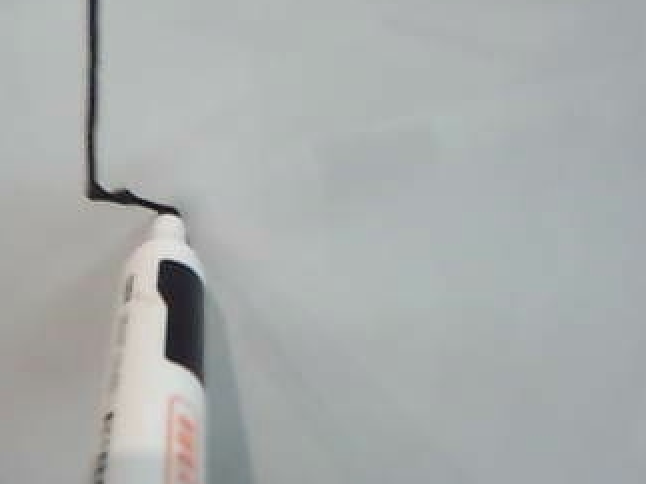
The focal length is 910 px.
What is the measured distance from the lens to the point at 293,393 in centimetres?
18.7

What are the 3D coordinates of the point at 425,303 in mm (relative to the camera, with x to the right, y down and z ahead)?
(17, 10, 160)

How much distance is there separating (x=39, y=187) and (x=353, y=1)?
9.2 cm

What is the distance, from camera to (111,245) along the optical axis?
19.4 cm

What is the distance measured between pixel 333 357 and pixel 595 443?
4.8cm

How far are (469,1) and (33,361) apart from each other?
0.150 meters

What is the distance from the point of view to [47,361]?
22.5 cm

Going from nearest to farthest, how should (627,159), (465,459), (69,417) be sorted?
(627,159)
(465,459)
(69,417)

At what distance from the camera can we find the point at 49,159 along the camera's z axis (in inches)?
7.54

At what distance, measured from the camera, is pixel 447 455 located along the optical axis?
0.173 m

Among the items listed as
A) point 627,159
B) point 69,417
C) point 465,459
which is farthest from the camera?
point 69,417

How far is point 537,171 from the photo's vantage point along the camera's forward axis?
5.49 inches

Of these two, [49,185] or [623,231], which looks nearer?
[623,231]

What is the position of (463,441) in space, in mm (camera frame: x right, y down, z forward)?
(25, 36, 170)

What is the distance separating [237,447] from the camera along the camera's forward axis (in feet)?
0.665

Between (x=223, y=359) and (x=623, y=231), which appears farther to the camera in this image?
(x=223, y=359)

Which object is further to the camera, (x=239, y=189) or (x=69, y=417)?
(x=69, y=417)

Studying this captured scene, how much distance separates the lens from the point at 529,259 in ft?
0.481

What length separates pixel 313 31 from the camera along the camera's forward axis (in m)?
0.147

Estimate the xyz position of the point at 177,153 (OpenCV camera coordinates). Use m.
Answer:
(-0.028, -0.017, 0.173)

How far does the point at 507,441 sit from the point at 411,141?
57 millimetres

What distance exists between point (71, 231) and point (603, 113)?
0.117 m

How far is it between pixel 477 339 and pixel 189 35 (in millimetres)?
73
